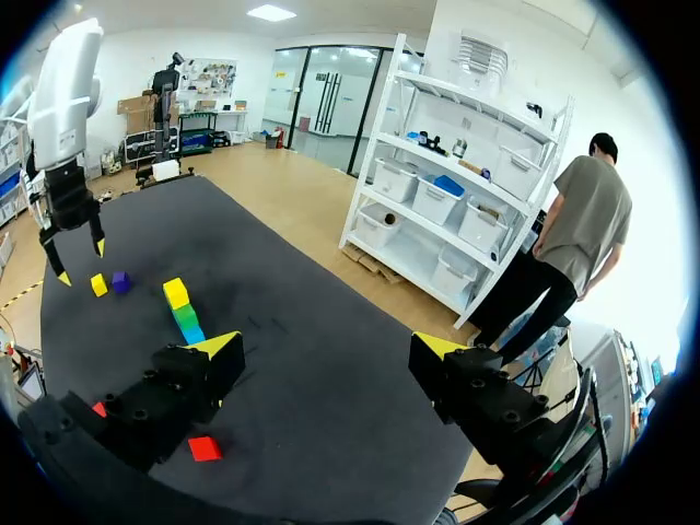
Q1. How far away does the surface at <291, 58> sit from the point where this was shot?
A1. Its depth is about 311cm.

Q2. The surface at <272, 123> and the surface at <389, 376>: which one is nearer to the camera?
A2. Should be the surface at <389, 376>.

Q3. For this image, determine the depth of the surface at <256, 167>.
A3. That's 299cm.

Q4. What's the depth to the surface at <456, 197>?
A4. I'd say 121cm.

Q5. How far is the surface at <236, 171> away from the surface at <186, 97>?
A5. Approximately 219cm.

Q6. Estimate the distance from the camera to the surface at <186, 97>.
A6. Its depth is about 279cm.

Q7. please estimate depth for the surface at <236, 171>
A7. I'd say 277cm.

